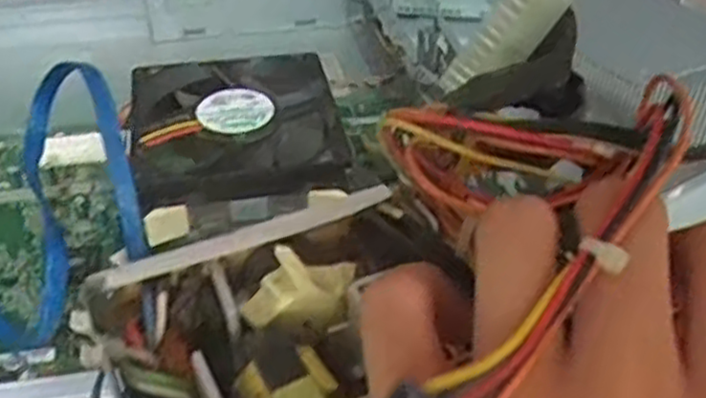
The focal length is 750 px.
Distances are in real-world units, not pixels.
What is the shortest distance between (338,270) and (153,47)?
38.6 cm

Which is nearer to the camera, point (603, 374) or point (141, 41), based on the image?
point (603, 374)

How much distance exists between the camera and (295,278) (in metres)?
0.21

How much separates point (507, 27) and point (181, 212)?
14.7 cm

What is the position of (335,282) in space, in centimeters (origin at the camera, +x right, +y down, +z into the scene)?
(-0.5, 2.5, 22.2)

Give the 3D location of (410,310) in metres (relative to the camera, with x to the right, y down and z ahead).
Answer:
(0.012, 0.023, 0.156)

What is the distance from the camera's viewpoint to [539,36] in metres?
0.25

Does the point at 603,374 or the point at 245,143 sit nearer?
the point at 603,374

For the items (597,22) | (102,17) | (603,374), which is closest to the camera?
(603,374)

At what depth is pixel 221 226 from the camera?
321 millimetres

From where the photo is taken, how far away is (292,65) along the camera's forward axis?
377 mm

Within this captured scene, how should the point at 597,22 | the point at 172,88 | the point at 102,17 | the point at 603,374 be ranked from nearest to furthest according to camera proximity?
1. the point at 603,374
2. the point at 172,88
3. the point at 102,17
4. the point at 597,22

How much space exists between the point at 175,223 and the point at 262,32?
29.1 cm

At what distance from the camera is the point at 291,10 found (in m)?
0.57

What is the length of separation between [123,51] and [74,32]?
0.119ft

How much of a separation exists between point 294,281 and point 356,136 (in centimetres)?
23.7

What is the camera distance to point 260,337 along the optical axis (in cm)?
20.6

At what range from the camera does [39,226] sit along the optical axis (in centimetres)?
38.3

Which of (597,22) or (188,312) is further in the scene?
(597,22)

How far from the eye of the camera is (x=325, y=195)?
315 mm

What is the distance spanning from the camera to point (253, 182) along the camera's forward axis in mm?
316

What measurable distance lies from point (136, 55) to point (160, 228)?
0.29 m

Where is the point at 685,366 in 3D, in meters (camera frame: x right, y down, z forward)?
(0.064, 0.032, 0.145)
